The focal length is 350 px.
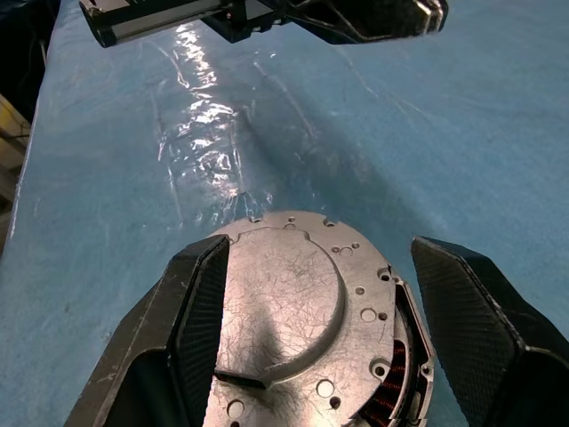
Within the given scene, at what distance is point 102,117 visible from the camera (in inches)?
12.42

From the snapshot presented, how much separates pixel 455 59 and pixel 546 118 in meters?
0.088

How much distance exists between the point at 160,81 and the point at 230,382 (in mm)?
311

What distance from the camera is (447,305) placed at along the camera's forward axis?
0.274ft

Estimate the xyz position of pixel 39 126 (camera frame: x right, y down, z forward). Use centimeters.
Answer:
(-22.7, -8.3, 32.6)

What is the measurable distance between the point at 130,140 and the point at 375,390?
0.263 m

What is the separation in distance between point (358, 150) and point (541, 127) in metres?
0.107

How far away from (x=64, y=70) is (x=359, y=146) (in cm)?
36.1

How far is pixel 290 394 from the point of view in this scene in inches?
3.83

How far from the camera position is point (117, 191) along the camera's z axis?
24.5cm

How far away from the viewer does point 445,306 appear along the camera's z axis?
0.085 m

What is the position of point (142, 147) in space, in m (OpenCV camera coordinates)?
(-0.109, -0.053, 0.275)

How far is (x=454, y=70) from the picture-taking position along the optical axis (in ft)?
0.849

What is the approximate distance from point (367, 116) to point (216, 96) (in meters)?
0.133

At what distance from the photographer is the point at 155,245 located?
20.6cm

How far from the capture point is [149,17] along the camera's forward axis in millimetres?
111

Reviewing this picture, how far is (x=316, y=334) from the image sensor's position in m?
0.100

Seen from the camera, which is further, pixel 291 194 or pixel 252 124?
pixel 252 124

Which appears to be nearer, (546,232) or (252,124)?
(546,232)

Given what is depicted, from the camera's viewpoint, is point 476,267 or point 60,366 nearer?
point 476,267

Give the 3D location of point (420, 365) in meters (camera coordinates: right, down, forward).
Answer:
(0.044, 0.048, 0.111)

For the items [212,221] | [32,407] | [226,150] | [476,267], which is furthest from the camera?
[226,150]

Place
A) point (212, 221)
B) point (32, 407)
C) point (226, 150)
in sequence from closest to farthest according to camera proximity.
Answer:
point (32, 407)
point (212, 221)
point (226, 150)
